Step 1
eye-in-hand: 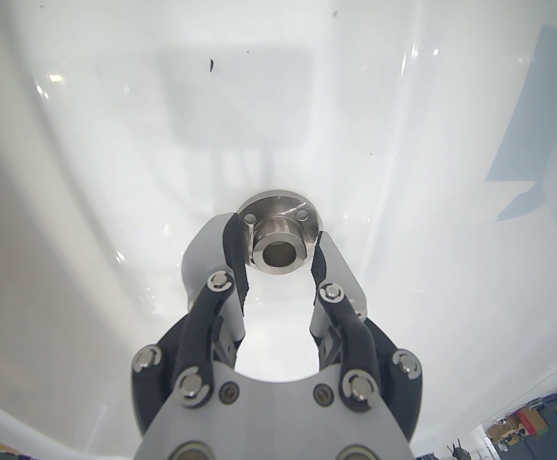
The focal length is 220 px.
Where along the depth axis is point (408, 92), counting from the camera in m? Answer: about 0.107 meters
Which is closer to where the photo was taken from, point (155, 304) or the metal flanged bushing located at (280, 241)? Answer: the metal flanged bushing located at (280, 241)
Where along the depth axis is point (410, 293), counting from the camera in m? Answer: about 0.189 meters
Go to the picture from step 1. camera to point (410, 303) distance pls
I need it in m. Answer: about 0.197 meters
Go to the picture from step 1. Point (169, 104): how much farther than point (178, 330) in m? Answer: about 0.023 meters
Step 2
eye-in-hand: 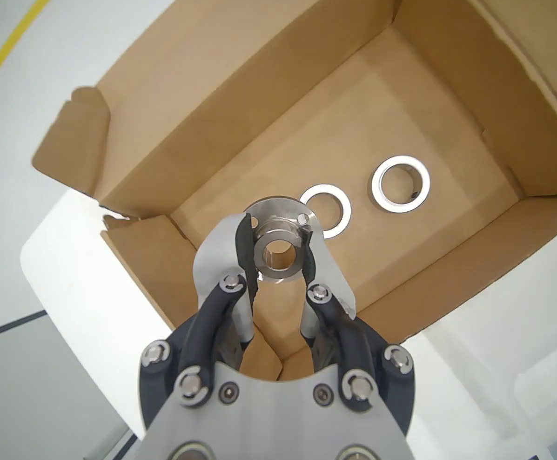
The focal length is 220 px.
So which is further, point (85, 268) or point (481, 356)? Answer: point (85, 268)
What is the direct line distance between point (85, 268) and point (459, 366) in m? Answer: about 0.446 meters
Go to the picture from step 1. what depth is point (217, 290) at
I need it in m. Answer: about 0.082 meters
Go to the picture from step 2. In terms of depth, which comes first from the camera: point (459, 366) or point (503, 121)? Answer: point (503, 121)
